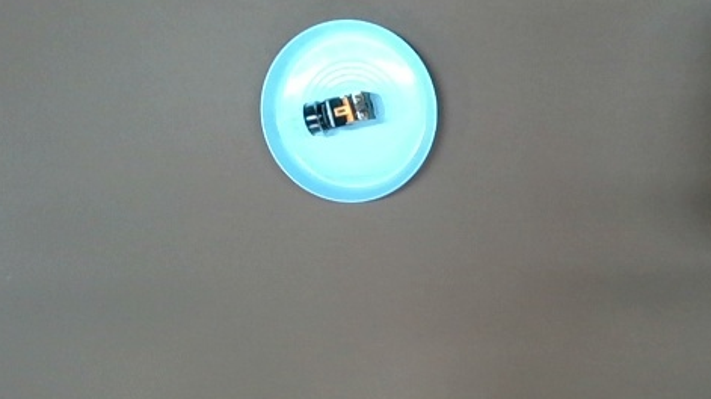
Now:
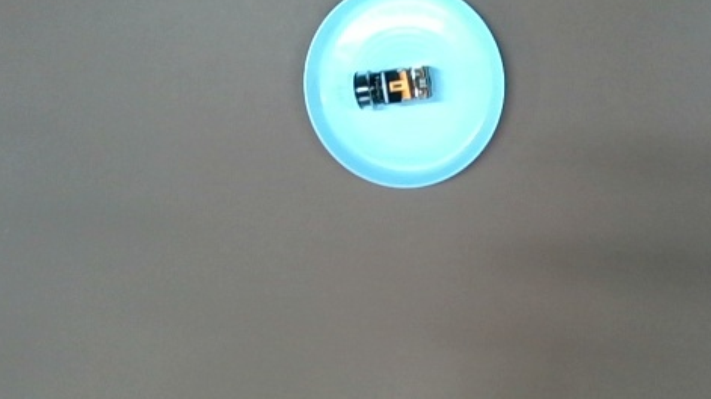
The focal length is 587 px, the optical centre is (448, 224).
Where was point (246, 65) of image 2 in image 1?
[211, 108]
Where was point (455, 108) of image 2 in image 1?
[395, 126]
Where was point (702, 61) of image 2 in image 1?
[610, 63]
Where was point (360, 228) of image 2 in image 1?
[323, 245]
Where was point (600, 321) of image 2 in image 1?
[551, 310]
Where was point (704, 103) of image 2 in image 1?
[617, 101]
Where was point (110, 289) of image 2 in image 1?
[104, 322]
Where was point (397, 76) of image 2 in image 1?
[340, 102]
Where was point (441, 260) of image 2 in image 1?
[399, 267]
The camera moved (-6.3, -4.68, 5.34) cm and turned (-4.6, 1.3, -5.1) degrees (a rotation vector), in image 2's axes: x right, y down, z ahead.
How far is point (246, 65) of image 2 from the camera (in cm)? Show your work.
Same point in image 1: (211, 108)
Lens distortion: small
Corrected for the turn = (211, 108) rotated by (4.6, -1.3, 5.1) degrees = (204, 35)
Shift in x = 204 - 246 = -42 px
Pixels from centre = 204 - 448 = -244 px
Depth = (focal length × move right - pixels from centre × move ahead) / shift = (587 × (-6.3) - (-244) × 5.34) / (-42) = (-3698.1 - (-1302.96)) / (-42) = -2395.14 / (-42) = 57.0 cm
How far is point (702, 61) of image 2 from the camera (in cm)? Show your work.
Same point in image 1: (610, 63)
Lens distortion: small
Corrected for the turn = (610, 63) rotated by (4.6, -1.3, 5.1) degrees = (616, 27)
Shift in x = 616 - 702 = -86 px
Pixels from centre = 616 - 448 = 168 px
Depth = (focal length × move right - pixels from centre × move ahead) / shift = (587 × (-6.3) - 168 × 5.34) / (-86) = (-3698.1 - 897.12) / (-86) = -4595.22 / (-86) = 53.4 cm
